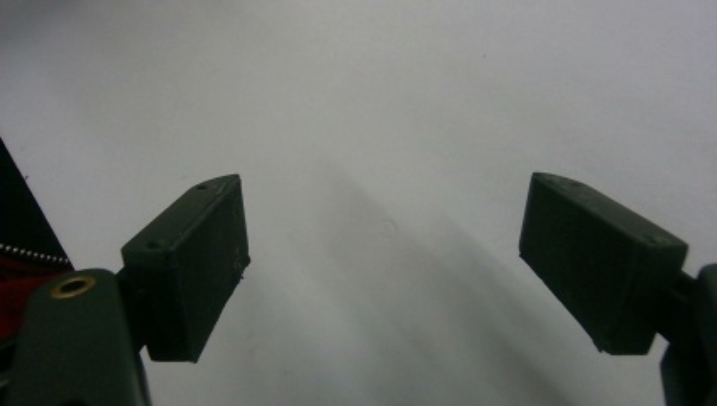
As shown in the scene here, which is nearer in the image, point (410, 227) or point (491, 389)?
point (491, 389)

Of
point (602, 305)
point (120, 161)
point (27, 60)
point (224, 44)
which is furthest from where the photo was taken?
point (27, 60)

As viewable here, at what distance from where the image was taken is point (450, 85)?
0.522 ft

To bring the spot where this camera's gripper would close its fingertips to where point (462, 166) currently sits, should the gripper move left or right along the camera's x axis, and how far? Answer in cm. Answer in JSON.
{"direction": "right", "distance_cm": 3.2}

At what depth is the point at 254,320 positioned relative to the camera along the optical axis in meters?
0.131

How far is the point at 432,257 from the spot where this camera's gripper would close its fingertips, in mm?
28

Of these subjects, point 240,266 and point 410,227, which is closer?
point 240,266

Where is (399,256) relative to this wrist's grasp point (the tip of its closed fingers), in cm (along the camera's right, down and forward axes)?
(0.6, 1.3, 2.0)

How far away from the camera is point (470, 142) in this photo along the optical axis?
146 mm

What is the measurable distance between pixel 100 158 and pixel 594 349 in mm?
216

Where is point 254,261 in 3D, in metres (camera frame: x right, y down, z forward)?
(-0.040, 0.023, 0.141)

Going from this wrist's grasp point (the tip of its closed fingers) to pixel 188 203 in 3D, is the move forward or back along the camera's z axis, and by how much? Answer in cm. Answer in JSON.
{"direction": "back", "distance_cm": 2.6}

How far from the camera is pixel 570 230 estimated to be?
0.075 metres

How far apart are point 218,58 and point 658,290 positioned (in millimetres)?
199

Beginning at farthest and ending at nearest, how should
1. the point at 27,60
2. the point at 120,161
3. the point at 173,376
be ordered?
the point at 27,60 → the point at 120,161 → the point at 173,376

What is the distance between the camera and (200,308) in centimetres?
7.8

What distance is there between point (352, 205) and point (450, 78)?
72mm

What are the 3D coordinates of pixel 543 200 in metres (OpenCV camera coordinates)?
(0.041, 0.000, 0.082)

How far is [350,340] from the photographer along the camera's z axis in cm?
12.3

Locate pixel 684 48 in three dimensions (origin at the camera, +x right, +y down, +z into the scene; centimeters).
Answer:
(13.1, -6.2, 14.7)

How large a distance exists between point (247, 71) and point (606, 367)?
18.7 cm

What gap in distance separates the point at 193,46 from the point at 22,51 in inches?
4.64

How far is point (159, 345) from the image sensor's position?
0.239 ft

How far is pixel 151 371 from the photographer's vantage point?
129 millimetres

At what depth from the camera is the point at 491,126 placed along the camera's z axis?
14.8 centimetres

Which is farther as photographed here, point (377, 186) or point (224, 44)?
point (224, 44)
